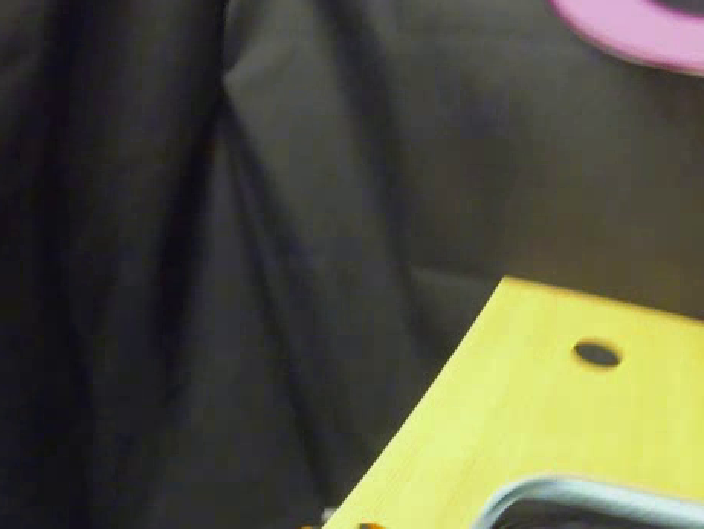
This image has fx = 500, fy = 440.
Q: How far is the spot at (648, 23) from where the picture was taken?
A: 15.2 inches
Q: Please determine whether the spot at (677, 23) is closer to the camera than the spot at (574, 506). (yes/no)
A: no
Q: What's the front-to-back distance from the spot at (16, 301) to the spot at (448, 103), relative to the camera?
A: 5.0 inches
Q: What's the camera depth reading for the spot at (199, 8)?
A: 20.8 inches
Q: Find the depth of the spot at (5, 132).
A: 14.9 inches
